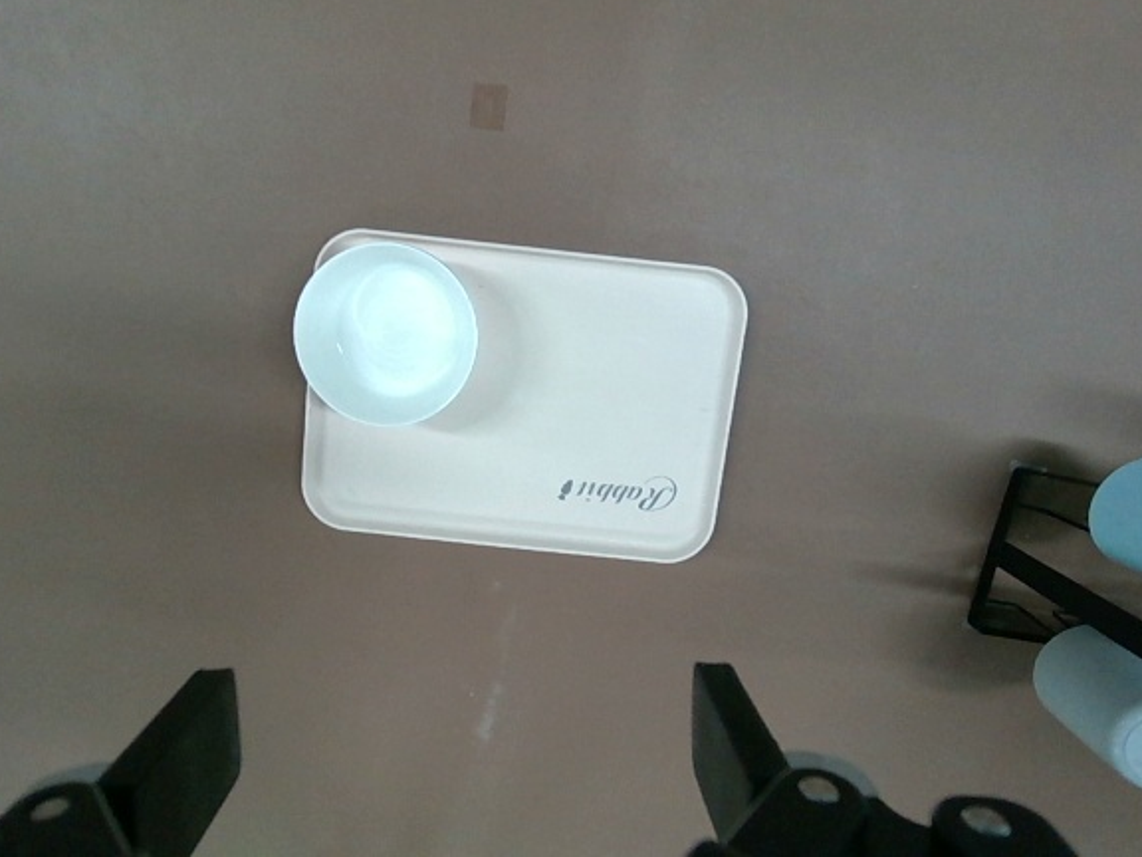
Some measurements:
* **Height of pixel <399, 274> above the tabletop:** 20 millimetres
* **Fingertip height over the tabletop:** 403 millimetres
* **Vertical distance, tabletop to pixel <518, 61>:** 0 millimetres
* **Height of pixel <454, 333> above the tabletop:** 22 millimetres
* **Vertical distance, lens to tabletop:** 553 millimetres
